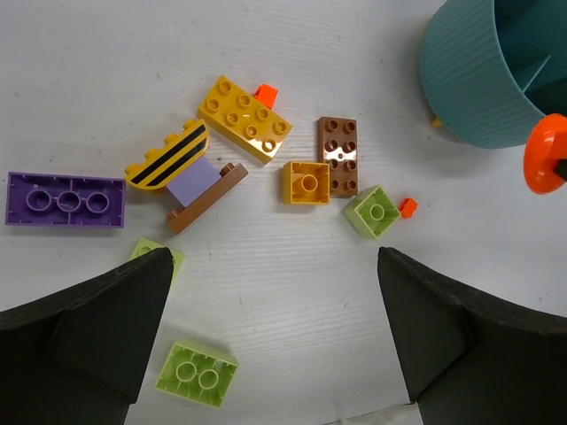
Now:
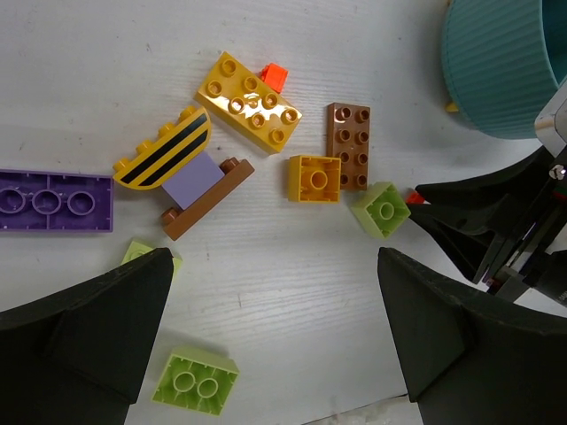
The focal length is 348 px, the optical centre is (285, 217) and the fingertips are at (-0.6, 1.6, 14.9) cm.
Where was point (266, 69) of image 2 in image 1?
[259, 89]
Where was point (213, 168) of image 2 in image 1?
[212, 172]
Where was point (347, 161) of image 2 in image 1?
[337, 167]
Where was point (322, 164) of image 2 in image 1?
[312, 169]
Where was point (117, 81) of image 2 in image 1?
[131, 104]
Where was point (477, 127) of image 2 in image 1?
[461, 138]
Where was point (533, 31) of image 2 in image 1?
[492, 46]
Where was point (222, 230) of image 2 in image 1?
[223, 232]
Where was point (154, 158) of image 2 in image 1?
[160, 162]
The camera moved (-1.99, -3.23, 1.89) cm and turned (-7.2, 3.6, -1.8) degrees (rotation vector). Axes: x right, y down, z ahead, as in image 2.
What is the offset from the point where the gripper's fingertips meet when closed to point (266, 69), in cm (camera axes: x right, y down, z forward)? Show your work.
In image 1: (259, 89)
Lens distortion: small
With the camera's turn undone = (259, 89) rotated by (7.2, -3.6, 1.8) degrees = (240, 34)
Shift in y = 34 - 69 = -35 px
Pixels from centre = 34 - 217 = -183 px
Depth = (focal length * move down - pixels from centre * move ahead) / shift = (348 * (-3.23) - (-183) * 1.89) / (-35) = (-1124.04 - (-345.87)) / (-35) = -778.17 / (-35) = 22.2 cm
Right of the camera = (x - centre x) * depth / focal length = (266 - 285) * 22.2 / 348 = -1.2 cm
Down from the camera = (y - centre y) * depth / focal length = (69 - 217) * 22.2 / 348 = -9.4 cm
Offset = (right, down, depth) - fingertips = (-1.2, -9.4, 22.2) - (-0.6, 1.6, 14.9) = (-0.6, -11.0, 7.3) cm
Between the fingers? no
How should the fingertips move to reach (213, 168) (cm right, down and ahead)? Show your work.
In image 1: (212, 172)
Lens distortion: small
With the camera's turn undone = (212, 172) rotated by (7.2, -3.6, 1.8) degrees = (189, 123)
Shift in y = 123 - 168 = -45 px
Pixels from centre = 123 - 217 = -94 px
Depth = (focal length * move down - pixels from centre * move ahead) / shift = (348 * (-3.23) - (-94) * 1.89) / (-45) = (-1124.04 - (-177.66)) / (-45) = -946.38 / (-45) = 21.0 cm
Right of the camera = (x - centre x) * depth / focal length = (213 - 285) * 21.0 / 348 = -4.3 cm
Down from the camera = (y - centre y) * depth / focal length = (168 - 217) * 21.0 / 348 = -3.0 cm
Offset = (right, down, depth) - fingertips = (-4.3, -3.0, 21.0) - (-0.6, 1.6, 14.9) = (-3.7, -4.6, 6.1) cm
Between the fingers? no
